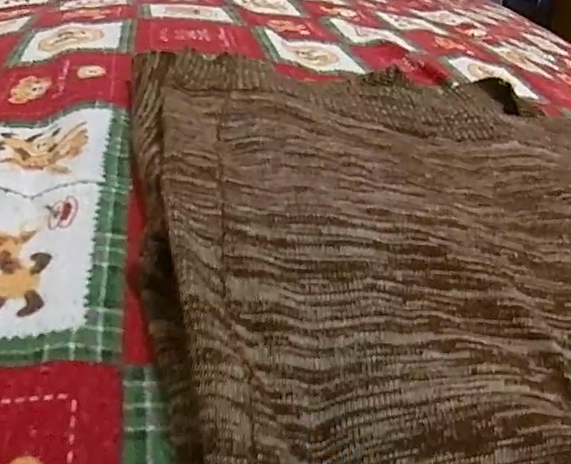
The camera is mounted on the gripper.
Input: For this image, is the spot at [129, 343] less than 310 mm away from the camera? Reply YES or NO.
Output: YES
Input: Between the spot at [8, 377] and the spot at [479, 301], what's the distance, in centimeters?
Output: 15.1 cm
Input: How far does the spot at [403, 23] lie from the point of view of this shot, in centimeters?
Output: 59.5 cm
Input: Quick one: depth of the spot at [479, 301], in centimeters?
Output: 16.6 cm
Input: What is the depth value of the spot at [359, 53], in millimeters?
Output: 431 mm
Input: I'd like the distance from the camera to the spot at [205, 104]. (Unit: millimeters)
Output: 236 mm
